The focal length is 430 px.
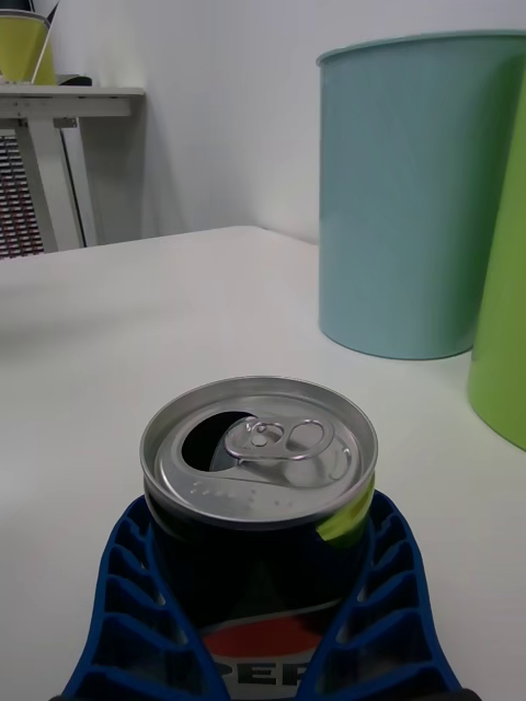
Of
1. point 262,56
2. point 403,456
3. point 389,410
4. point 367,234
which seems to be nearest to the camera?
point 403,456

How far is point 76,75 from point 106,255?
179.8 cm

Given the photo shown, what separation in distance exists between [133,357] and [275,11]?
2.142 ft

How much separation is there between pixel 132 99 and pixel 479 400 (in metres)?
1.462

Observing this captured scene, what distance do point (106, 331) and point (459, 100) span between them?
345mm

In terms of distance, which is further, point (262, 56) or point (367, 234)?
point (262, 56)

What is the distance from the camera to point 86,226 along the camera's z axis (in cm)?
277.2

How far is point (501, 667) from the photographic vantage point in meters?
0.149

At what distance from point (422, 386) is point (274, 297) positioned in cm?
22.8

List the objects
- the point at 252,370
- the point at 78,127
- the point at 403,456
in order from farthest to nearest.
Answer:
the point at 78,127 → the point at 252,370 → the point at 403,456

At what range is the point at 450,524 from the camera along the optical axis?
0.670 ft

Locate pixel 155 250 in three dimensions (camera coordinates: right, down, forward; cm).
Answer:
(-17.6, -17.6, 73.2)

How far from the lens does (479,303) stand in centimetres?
33.8

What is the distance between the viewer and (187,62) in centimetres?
99.5

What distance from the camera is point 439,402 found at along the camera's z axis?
29.6cm

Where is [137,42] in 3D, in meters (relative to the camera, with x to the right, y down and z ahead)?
(-0.352, -0.908, 1.237)

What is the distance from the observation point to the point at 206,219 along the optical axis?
3.671 ft

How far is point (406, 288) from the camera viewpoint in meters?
0.323

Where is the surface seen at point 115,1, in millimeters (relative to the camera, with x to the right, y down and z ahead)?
(-440, -1088, 1313)

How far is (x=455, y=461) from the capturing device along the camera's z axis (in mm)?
243

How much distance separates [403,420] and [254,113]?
73.2cm

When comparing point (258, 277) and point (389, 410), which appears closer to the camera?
point (389, 410)

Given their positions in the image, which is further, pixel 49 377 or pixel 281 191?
pixel 281 191
